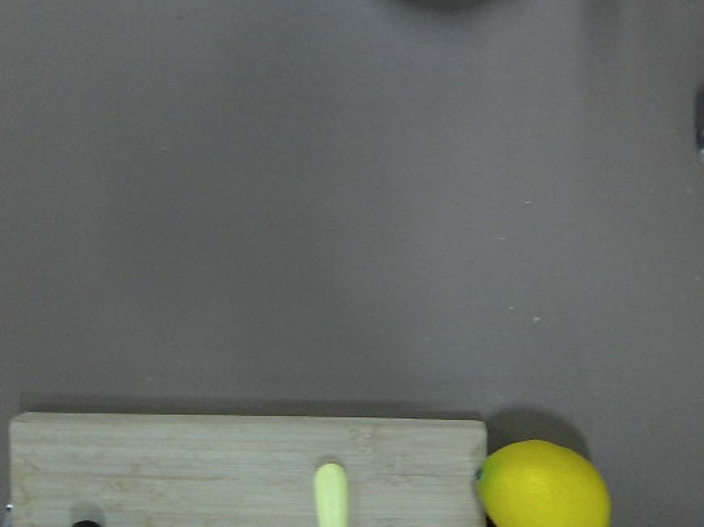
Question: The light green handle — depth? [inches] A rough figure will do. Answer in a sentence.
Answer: It's roughly 16 inches from the lens.

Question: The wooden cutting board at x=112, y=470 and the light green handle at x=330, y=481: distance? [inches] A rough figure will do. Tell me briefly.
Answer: roughly 6 inches

